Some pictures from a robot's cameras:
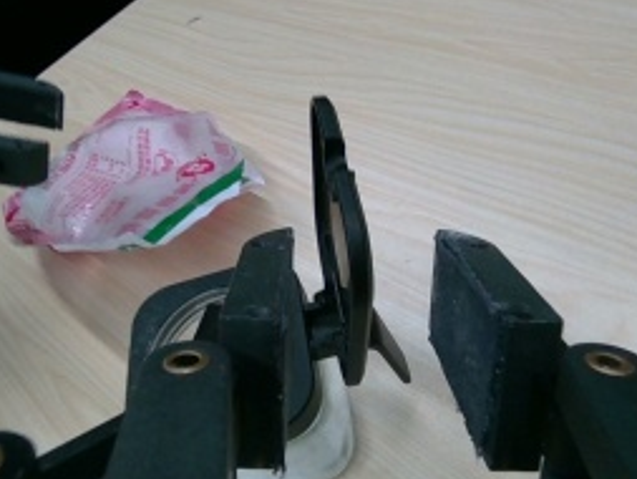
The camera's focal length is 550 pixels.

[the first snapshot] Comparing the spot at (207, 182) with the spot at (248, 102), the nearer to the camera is the spot at (207, 182).
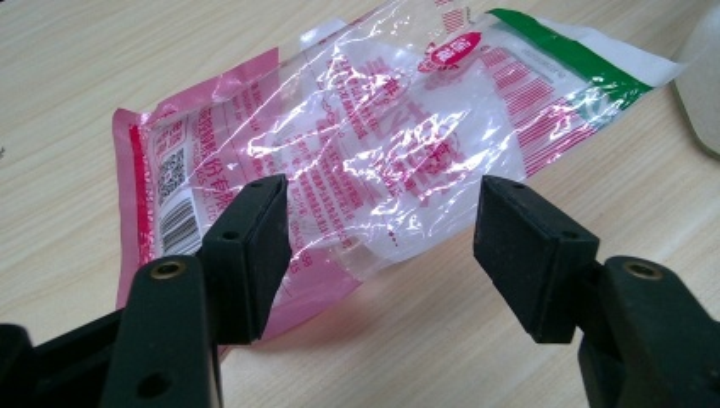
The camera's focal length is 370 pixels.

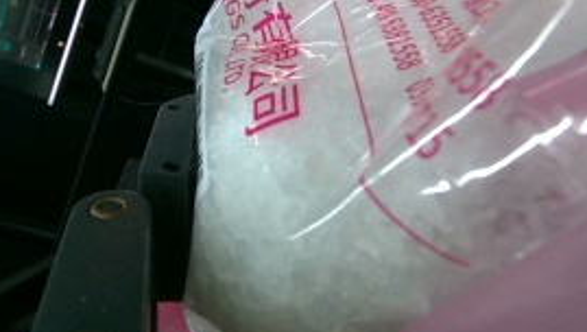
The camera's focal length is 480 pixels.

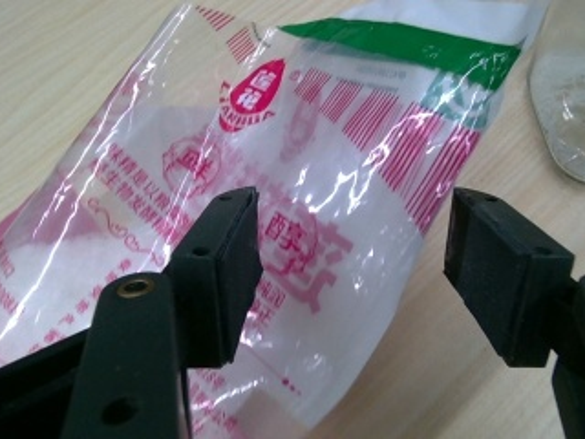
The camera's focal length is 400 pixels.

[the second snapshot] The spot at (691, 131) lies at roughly 17.1 centimetres from the camera.
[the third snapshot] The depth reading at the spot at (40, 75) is 149.2 centimetres.
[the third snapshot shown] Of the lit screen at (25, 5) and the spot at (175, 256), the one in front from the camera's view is the spot at (175, 256).
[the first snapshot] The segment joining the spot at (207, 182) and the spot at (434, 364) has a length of 15.4 centimetres.
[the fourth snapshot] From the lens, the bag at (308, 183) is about 10.6 centimetres away.
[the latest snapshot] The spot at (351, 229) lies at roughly 9.7 centimetres from the camera.
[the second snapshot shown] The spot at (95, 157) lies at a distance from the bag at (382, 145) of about 18.3 centimetres.
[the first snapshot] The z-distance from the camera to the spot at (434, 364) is 27.1 centimetres.
